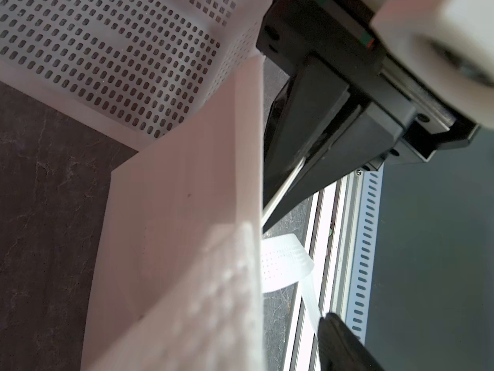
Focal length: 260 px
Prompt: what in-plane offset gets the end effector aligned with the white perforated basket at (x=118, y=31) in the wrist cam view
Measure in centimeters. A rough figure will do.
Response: left 16 centimeters, up 9 centimeters

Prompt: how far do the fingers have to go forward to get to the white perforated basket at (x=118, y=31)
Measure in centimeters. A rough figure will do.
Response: 32 centimeters

